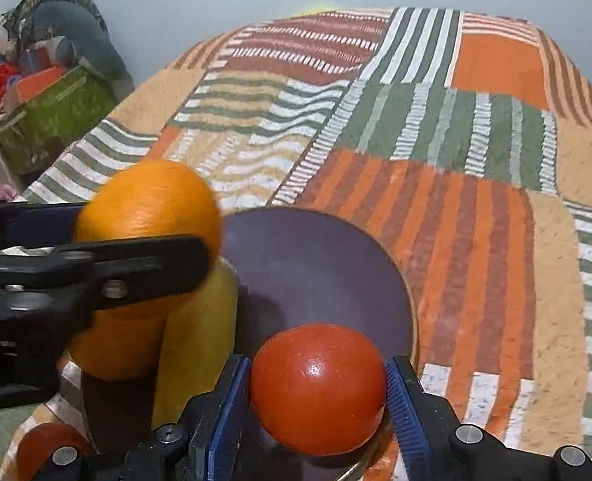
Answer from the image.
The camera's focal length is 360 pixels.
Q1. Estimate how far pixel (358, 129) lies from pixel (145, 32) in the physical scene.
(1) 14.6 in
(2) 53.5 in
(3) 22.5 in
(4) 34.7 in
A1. 2

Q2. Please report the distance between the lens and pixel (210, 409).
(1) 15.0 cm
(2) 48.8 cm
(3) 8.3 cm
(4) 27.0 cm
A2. 3

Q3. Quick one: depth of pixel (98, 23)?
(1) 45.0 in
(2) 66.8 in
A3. 1

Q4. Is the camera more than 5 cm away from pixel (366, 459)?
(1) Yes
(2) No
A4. 1

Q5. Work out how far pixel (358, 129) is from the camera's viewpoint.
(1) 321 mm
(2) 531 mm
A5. 1

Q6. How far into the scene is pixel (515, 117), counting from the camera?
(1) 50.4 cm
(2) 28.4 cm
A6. 2

